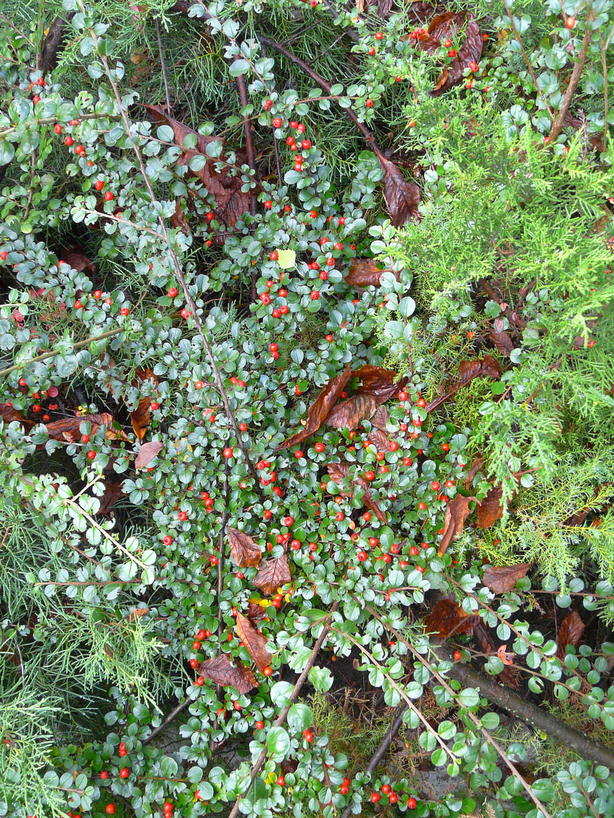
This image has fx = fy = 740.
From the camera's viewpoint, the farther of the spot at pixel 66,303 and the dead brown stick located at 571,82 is the spot at pixel 66,303.
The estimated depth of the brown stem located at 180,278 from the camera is 65.2 cm.
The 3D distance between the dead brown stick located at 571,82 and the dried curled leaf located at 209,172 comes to 34.2 cm.
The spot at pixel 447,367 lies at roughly 75.3 cm from the camera.
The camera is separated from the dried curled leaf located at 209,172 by 73.5 cm.
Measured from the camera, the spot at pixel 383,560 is 66.6 cm away.
